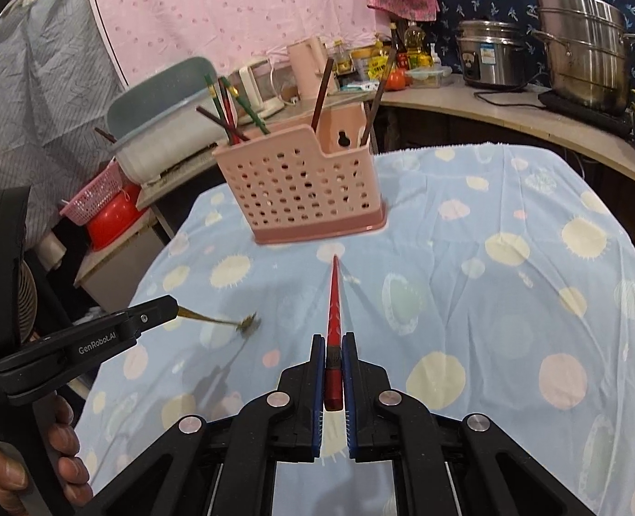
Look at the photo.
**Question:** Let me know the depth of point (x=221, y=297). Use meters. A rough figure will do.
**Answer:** Roughly 0.34 m from the viewpoint.

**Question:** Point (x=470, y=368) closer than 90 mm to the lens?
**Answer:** No

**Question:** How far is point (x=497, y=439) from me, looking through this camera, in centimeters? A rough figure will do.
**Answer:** About 5 cm from the camera.

